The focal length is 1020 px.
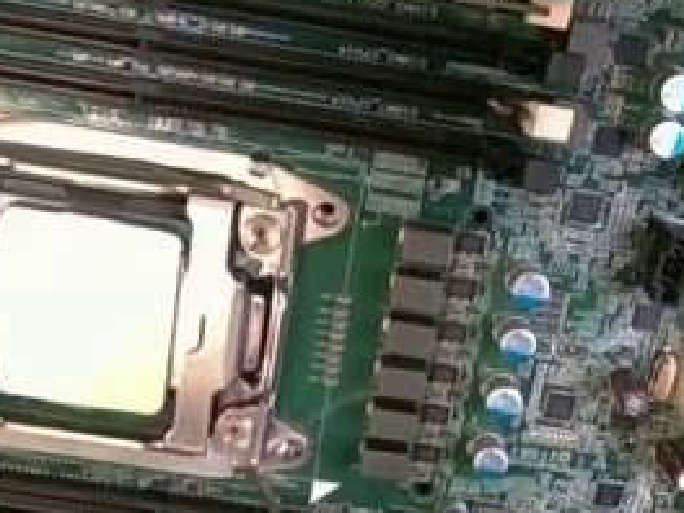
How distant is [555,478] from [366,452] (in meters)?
0.046

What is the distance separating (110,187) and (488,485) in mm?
108

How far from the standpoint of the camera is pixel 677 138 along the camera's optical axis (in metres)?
0.201

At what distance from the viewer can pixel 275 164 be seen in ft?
0.695

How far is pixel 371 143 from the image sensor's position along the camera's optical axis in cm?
20.7

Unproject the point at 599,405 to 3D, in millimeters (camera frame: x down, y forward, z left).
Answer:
(34, 228, -58)

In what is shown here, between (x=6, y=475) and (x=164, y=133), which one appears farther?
(x=6, y=475)

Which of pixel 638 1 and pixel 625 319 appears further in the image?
pixel 625 319

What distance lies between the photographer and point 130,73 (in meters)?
0.207

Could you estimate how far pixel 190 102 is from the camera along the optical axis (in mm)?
206

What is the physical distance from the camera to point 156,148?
0.692 feet

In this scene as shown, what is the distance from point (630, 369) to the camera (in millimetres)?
225

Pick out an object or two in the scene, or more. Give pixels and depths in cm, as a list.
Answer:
- green motherboard (592,229): 21.5 cm
- cpu (79,294): 21.5 cm

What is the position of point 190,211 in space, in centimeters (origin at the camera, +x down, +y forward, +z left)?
(-0.9, 20.8, 3.0)

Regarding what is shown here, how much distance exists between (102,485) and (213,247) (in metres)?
0.067

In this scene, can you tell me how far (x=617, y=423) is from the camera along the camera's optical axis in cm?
22.9
